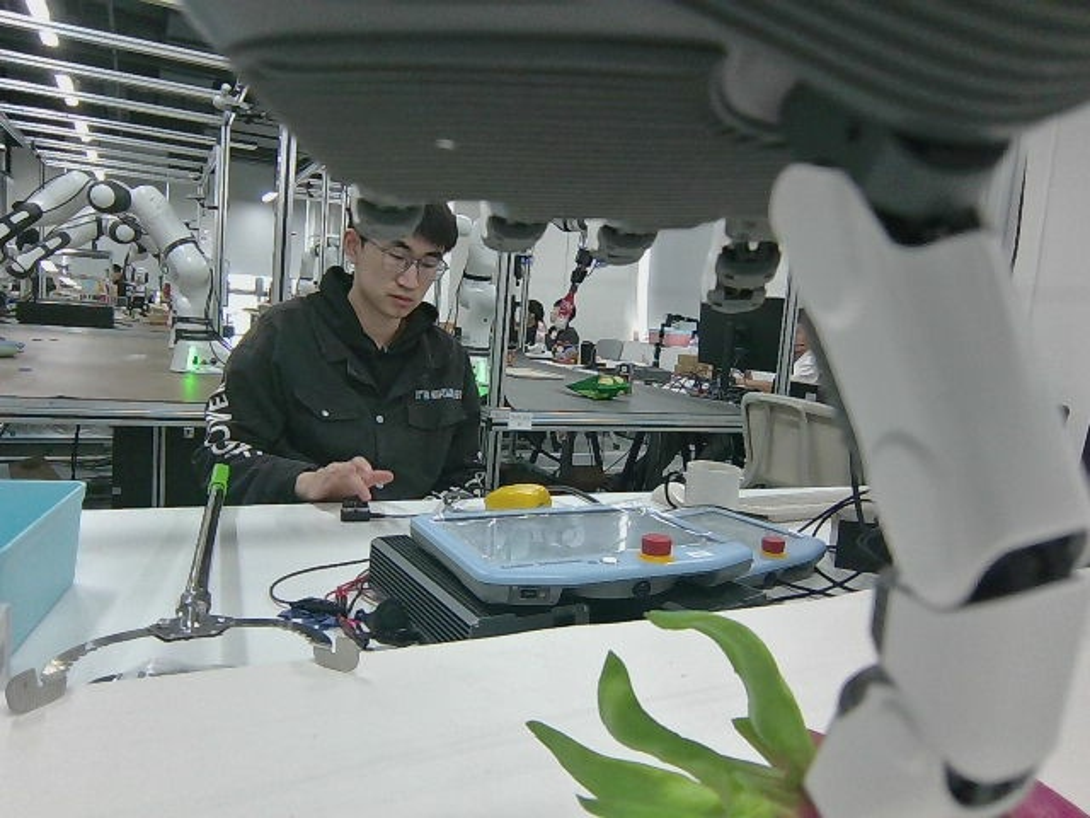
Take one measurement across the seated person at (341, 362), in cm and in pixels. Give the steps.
Actual size ≈ 46.4 cm
Endpoints: (222, 377), (461, 347)
Size in the image = √((461 − 222)² + (377 − 347)²) = 241 px
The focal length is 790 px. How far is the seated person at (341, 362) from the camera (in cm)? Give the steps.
Depth = focal length × actual size / size in the image = 790 × 46.4 / 241 = 152.1 cm
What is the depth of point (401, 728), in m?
0.44
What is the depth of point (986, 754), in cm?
8.6
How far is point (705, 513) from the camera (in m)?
1.21
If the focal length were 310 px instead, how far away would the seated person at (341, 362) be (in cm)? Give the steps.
Depth = focal length × actual size / size in the image = 310 × 46.4 / 241 = 59.7 cm
